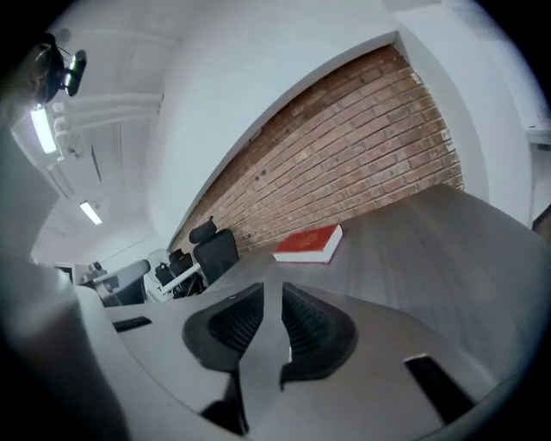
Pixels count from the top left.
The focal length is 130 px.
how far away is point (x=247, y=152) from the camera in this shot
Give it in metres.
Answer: about 0.876 m
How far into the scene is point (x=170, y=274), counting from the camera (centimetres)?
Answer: about 263.1 cm
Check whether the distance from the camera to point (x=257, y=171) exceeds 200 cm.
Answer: no
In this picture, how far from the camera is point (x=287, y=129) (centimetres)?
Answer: about 68.0 cm
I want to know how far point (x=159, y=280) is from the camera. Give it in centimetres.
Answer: about 289.9 cm
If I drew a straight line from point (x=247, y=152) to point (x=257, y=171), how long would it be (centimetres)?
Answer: about 16.9 cm
